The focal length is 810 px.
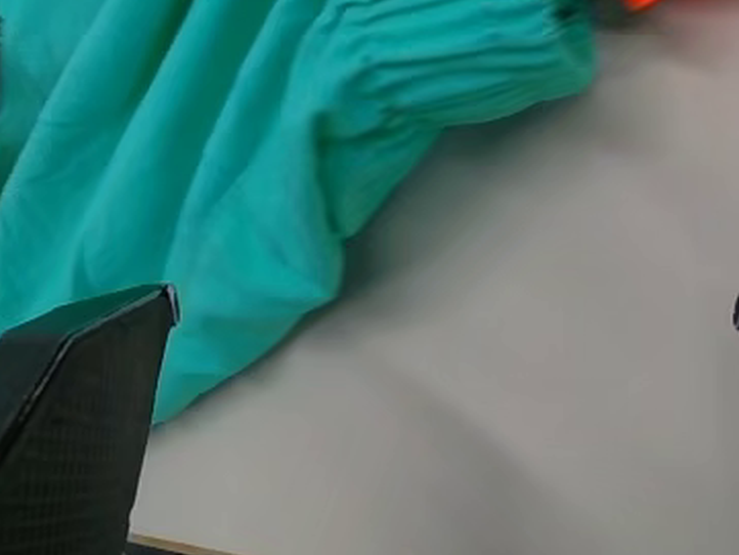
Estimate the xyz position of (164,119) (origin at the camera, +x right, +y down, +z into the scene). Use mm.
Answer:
(-49, -38, 197)

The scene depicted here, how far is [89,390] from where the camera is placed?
7.6 cm

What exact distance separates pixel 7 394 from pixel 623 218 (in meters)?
0.09

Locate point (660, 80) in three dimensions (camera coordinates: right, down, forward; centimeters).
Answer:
(4.4, -3.0, 11.9)

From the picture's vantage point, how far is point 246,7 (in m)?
0.18

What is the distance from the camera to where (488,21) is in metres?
0.12

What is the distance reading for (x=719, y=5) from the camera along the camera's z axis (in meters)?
0.11

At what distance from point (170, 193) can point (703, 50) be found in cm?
13.5

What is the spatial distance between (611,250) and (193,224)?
10.0 centimetres

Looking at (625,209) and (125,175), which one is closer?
(625,209)

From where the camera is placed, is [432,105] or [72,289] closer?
[432,105]

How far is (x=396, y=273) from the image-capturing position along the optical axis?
161 millimetres

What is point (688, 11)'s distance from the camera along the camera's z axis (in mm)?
115

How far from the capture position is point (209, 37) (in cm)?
18.5

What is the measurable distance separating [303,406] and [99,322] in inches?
4.31

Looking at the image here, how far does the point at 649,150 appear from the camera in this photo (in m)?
0.12

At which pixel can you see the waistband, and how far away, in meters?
(453, 41), 0.121 meters

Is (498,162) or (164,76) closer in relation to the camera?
(498,162)
